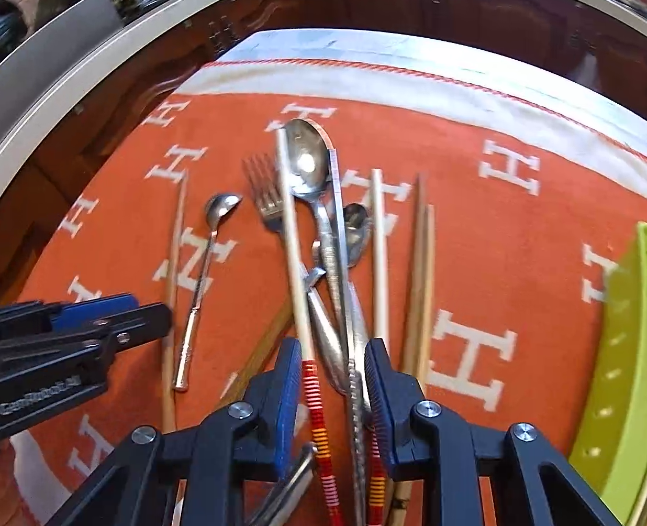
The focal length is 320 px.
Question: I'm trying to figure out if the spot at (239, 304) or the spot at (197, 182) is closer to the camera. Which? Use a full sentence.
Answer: Measured from the camera, the closer of the spot at (239, 304) and the spot at (197, 182) is the spot at (239, 304).

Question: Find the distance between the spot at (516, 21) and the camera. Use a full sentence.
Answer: The range from the camera to the spot at (516, 21) is 628 mm.

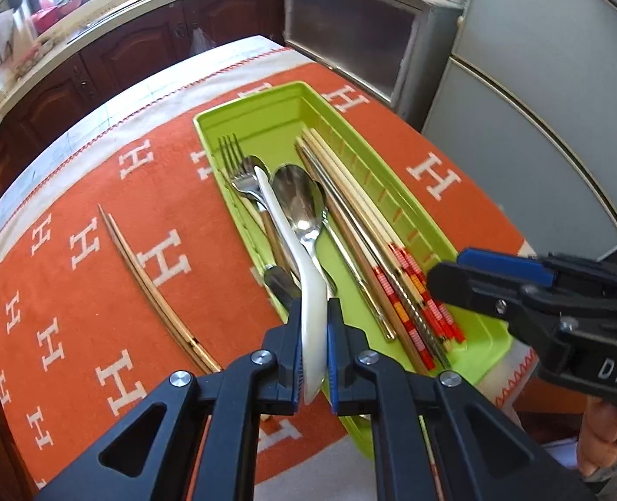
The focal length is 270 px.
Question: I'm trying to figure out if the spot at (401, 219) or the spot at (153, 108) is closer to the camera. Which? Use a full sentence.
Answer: Measured from the camera, the closer of the spot at (401, 219) and the spot at (153, 108) is the spot at (401, 219).

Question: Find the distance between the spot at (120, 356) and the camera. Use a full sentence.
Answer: The range from the camera to the spot at (120, 356) is 197 mm.

